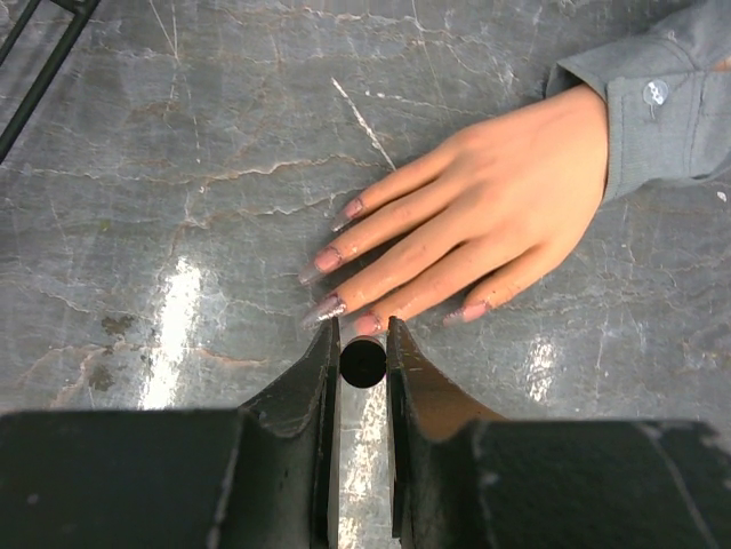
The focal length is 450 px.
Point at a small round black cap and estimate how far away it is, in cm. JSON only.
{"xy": [363, 361], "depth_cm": 15.2}
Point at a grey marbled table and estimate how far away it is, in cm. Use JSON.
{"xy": [173, 172], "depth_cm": 21.4}
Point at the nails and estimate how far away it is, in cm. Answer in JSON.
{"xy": [328, 259], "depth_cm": 21.7}
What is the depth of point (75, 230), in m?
0.205
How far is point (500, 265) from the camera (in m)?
0.224
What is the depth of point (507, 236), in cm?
21.7
